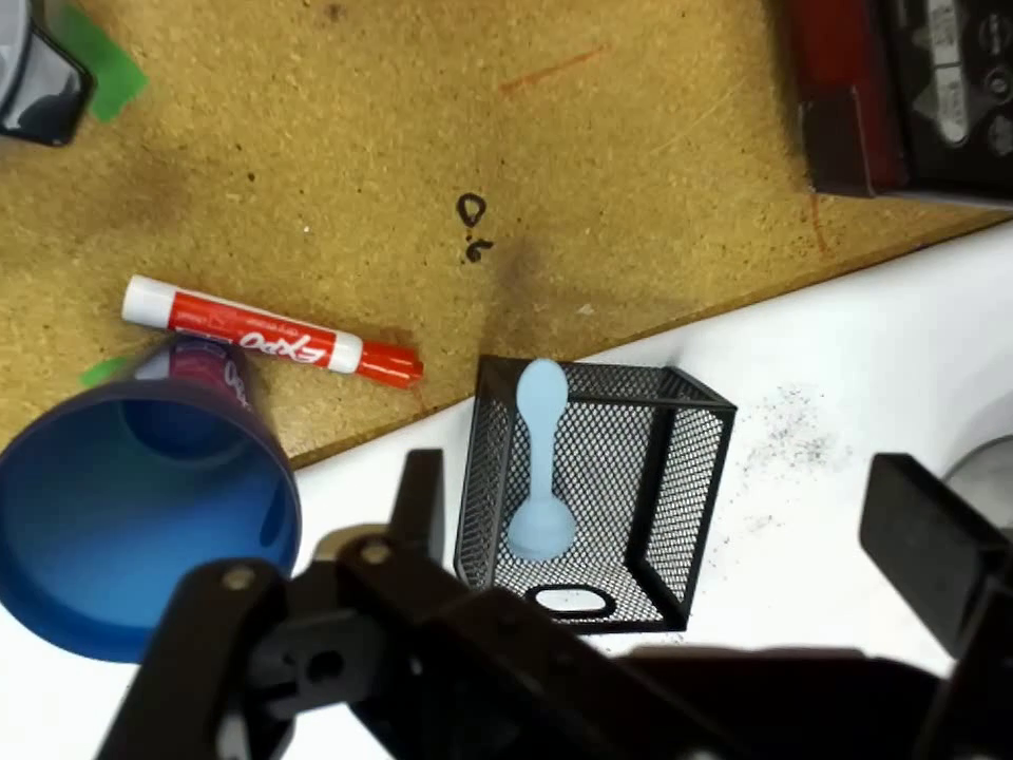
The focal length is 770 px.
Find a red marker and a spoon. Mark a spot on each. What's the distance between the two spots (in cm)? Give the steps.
Red marker: pixel (165, 307), depth ≈ 29.3 cm
Spoon: pixel (545, 404), depth ≈ 28.1 cm
Difference across the image ≈ 14.8 cm
Depth difference = 29.3 - 28.1 = 1.2 cm
Total distance = √(difference across the image² + depth difference²) = √(14.8² + 1.2²) = 14.8 cm
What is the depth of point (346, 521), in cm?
35.7
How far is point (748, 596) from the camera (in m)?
0.444
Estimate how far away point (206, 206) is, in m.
0.302
